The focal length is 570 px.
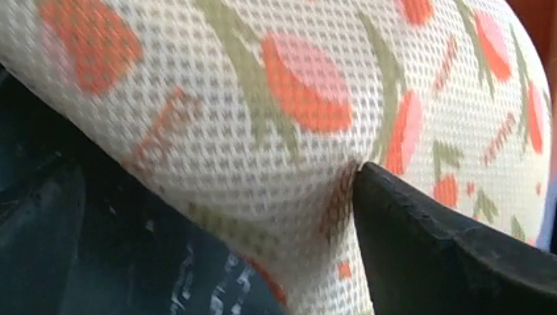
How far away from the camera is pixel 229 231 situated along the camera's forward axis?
5.24 inches

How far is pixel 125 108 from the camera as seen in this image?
0.112 m

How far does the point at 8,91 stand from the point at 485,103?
16.0cm

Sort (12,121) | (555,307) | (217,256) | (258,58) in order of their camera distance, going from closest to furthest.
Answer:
(555,307), (258,58), (12,121), (217,256)

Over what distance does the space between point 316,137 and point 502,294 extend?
0.066 m

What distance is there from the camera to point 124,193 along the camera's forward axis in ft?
0.696

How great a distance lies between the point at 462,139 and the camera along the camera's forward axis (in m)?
0.200

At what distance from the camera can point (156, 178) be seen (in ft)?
0.394

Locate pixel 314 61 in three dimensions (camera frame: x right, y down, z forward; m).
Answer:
(0.008, -0.023, 0.138)

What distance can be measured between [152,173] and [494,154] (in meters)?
0.148

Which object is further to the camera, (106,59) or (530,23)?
(530,23)

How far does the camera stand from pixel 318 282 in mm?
152

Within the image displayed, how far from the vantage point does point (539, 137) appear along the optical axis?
0.825 ft

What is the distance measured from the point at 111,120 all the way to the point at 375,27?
0.081 metres

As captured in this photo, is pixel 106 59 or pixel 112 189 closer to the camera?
pixel 106 59

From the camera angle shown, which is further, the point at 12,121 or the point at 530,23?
the point at 530,23

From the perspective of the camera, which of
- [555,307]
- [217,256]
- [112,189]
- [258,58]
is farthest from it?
[217,256]

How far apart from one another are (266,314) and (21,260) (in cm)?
26.2

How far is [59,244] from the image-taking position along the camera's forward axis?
0.129m

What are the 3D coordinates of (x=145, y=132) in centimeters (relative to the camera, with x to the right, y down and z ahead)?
(-2.7, -0.5, 11.5)

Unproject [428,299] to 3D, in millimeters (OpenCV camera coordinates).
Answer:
(25, 24, 102)

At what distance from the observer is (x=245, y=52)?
4.85 inches

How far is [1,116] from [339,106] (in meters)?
0.096
